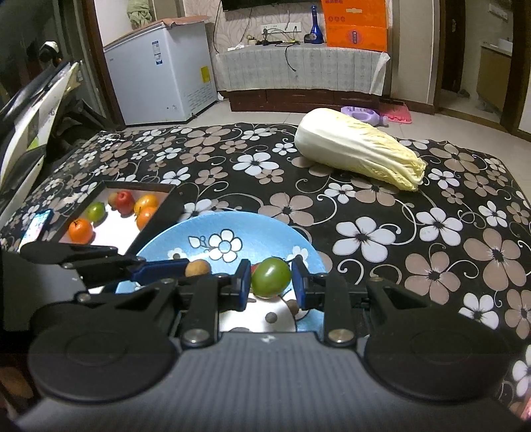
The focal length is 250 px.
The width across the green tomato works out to 26 millimeters.
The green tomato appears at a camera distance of 133 millimeters.
